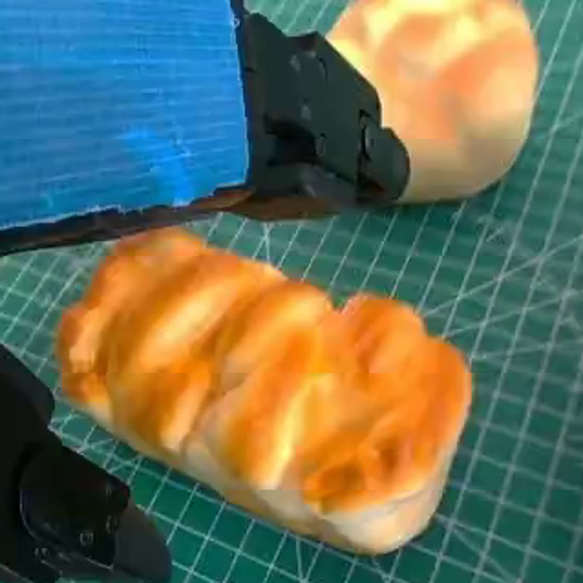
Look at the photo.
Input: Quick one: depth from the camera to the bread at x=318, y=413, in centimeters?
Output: 16.6 cm
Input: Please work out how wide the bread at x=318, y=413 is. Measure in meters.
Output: 0.057 m
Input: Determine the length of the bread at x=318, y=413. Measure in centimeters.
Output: 10.9 cm
